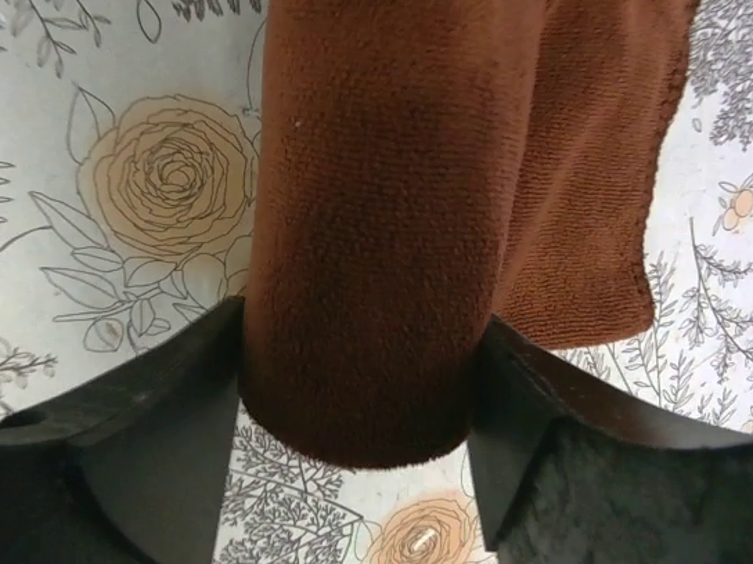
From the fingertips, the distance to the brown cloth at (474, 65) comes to 6.9 centimeters.
